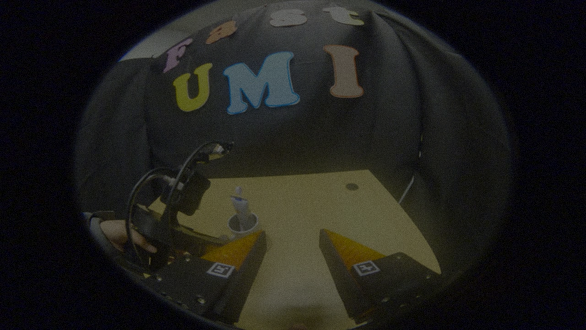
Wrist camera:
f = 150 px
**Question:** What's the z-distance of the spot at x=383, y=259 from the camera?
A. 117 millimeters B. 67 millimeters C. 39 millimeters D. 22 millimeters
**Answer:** B

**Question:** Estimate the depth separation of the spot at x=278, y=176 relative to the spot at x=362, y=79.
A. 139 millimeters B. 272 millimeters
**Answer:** B

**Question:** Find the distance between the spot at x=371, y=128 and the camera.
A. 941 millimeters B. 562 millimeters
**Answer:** B

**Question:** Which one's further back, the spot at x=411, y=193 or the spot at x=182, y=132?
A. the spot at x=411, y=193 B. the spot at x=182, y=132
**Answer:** B

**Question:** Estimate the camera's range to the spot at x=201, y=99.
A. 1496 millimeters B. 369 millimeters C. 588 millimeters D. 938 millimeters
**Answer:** C

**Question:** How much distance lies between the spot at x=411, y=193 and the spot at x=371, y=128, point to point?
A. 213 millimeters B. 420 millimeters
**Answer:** B

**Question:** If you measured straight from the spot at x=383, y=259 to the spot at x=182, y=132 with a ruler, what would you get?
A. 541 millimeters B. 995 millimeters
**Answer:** B

